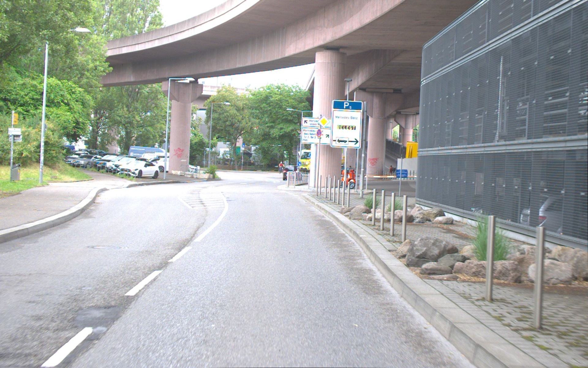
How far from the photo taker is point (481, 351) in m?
8.39

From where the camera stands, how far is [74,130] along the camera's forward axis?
7081cm

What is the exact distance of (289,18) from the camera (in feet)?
237

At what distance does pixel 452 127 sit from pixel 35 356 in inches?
1048

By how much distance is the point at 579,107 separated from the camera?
19.3 metres

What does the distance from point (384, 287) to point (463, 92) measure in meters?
19.0

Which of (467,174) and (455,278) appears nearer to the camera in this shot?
(455,278)

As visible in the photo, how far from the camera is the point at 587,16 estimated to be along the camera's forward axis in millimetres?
19187

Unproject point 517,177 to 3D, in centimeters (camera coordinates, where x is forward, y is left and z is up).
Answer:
(2424, -521, 6)

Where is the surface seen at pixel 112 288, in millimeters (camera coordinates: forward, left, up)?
(13250, 2262, -1360)

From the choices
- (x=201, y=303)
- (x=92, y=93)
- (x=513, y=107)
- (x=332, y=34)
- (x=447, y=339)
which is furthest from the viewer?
(x=92, y=93)

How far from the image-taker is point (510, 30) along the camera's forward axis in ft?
83.7

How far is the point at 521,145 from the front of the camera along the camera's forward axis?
78.2 feet

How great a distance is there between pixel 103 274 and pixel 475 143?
16943 mm

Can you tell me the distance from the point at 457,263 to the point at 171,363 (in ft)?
23.5

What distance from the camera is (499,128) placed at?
26.5 meters

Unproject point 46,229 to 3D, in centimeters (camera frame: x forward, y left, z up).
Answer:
(2284, 534, -106)

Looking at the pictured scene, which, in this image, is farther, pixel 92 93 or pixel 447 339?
pixel 92 93

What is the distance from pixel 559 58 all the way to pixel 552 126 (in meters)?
1.46

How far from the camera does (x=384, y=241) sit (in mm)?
20025

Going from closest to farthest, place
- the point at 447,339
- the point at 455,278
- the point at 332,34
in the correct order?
the point at 447,339 → the point at 455,278 → the point at 332,34

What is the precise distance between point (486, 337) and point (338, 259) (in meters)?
9.04
